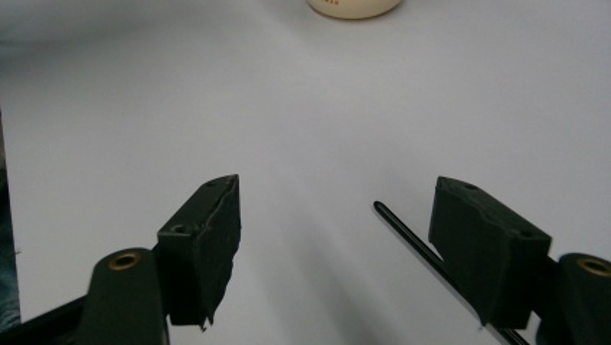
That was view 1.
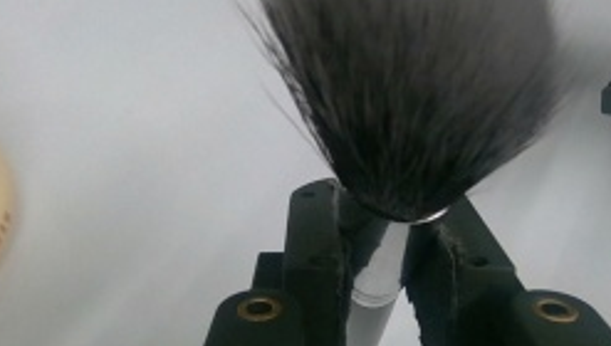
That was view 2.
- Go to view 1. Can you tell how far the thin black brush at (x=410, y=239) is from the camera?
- Approx. 0.169 m.
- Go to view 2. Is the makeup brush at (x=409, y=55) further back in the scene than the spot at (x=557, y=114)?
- No.
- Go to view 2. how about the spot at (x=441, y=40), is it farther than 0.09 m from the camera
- No.
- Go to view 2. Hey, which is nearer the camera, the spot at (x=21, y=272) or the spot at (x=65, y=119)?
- The spot at (x=21, y=272).
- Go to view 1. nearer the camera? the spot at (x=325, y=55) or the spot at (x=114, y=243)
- The spot at (x=114, y=243).
